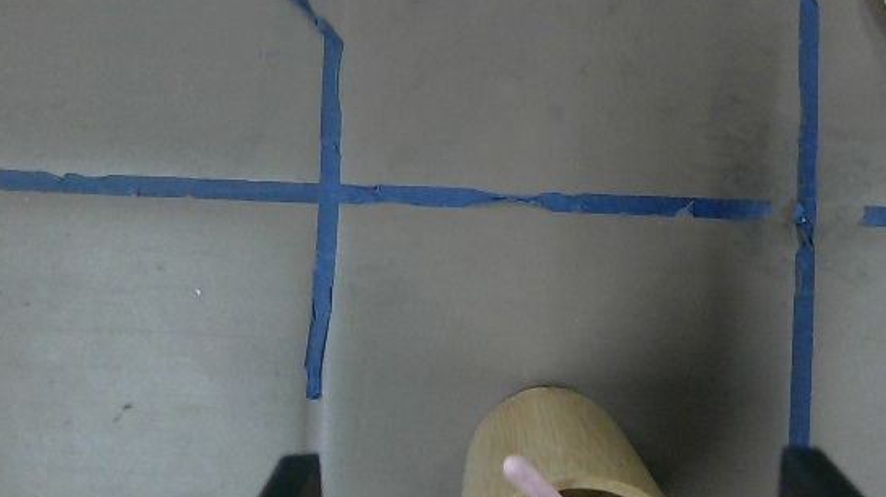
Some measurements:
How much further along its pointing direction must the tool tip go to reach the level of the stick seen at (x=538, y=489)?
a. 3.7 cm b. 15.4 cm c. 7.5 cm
c
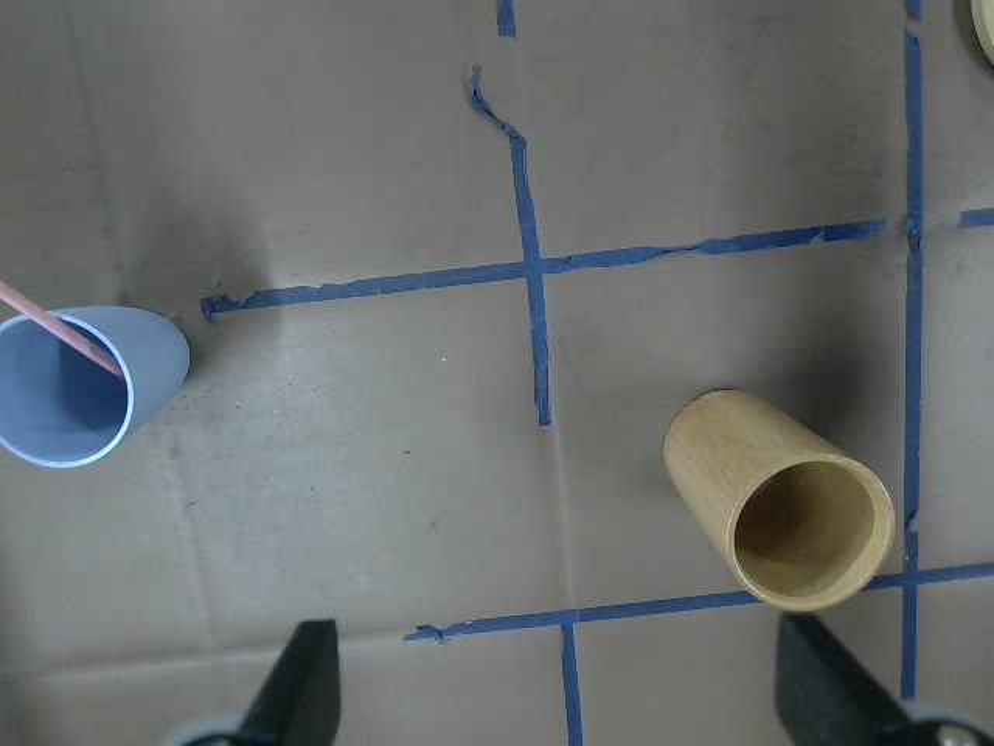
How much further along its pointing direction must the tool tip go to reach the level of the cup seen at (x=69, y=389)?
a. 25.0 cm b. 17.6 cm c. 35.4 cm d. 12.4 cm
a
